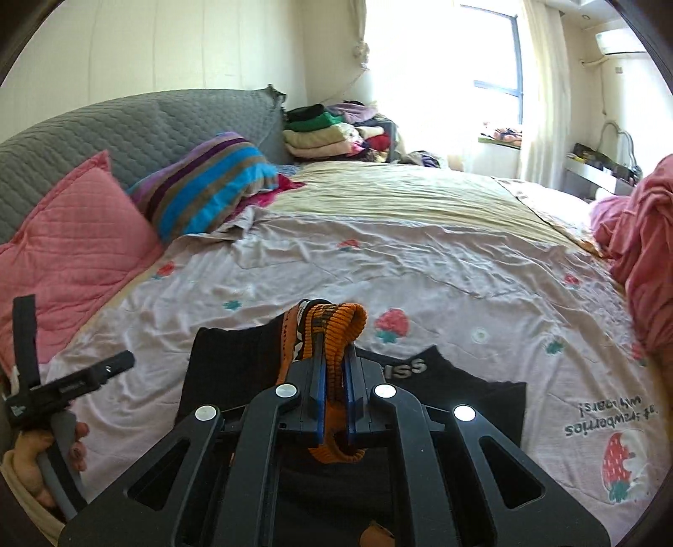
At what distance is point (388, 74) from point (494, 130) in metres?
1.243

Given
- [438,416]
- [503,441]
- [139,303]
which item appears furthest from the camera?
[139,303]

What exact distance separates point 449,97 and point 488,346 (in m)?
2.719

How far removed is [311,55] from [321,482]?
317.7cm

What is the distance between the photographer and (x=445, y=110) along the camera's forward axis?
2.082 m

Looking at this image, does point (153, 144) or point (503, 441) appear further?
point (153, 144)

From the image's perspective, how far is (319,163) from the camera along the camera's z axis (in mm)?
1587

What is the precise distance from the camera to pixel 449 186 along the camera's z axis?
1.086 m

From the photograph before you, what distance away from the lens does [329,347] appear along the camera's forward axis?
0.336ft

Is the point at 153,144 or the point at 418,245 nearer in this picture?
the point at 418,245

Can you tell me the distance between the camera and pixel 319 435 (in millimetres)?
62

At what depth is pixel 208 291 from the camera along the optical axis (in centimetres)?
48.6

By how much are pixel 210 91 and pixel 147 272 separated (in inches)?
45.50

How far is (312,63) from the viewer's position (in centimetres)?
207.5

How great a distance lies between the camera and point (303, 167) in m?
1.536

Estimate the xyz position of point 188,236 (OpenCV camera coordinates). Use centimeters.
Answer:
(-40.3, -11.0, 62.6)

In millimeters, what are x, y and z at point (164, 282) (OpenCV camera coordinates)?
(-408, 15, 523)
